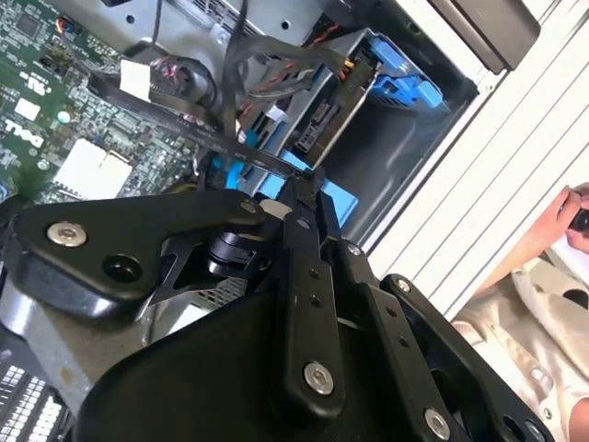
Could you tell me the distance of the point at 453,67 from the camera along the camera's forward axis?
184 mm

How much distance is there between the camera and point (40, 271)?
6.2 cm

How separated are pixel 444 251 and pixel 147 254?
0.425m

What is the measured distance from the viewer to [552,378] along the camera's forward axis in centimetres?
57.7

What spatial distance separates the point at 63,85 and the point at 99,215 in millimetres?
251

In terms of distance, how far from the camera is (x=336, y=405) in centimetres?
6.1

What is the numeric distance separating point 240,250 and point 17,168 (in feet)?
0.881

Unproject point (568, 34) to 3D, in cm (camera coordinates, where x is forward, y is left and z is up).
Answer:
(37.6, -28.6, 19.4)

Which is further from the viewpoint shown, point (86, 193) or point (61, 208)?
point (86, 193)

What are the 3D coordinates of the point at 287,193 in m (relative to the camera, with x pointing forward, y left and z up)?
(0.141, 0.002, 0.010)

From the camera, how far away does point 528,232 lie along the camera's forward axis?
48.9 centimetres

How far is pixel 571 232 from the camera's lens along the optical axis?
0.558 metres

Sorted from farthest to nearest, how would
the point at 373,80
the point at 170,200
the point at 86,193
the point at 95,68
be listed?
the point at 86,193 > the point at 95,68 > the point at 373,80 > the point at 170,200

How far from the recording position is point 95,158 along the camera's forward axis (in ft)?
0.930

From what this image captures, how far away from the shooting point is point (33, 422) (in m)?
0.292

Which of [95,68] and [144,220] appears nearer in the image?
[144,220]

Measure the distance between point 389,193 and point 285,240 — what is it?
12.6 centimetres

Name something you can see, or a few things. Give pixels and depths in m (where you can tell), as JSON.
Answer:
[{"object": "thin black wire", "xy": [231, 147]}, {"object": "disk", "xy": [318, 120], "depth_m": 0.192}]
